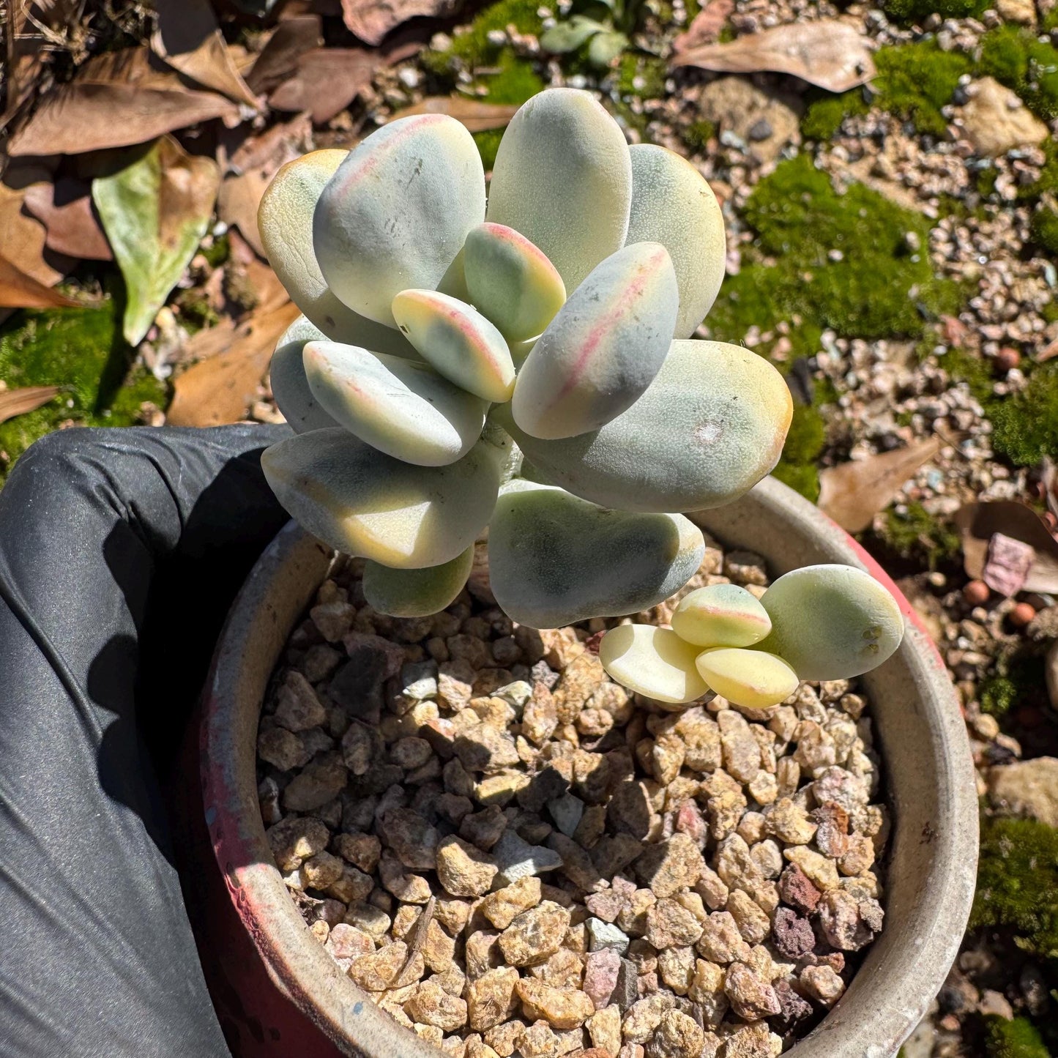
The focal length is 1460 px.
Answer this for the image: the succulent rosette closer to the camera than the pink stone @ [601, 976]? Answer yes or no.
Yes.

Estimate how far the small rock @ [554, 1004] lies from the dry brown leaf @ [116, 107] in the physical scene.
~183 mm.

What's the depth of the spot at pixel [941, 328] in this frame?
~276 mm.

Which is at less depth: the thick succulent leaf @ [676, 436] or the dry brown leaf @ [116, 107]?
The thick succulent leaf.

